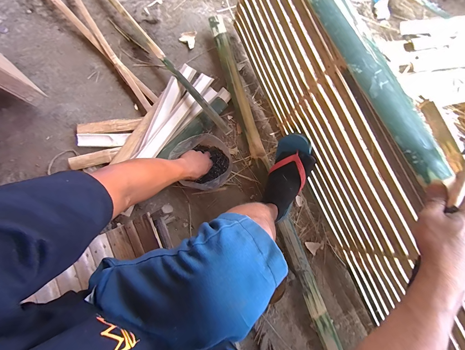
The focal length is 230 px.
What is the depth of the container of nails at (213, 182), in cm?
68.7
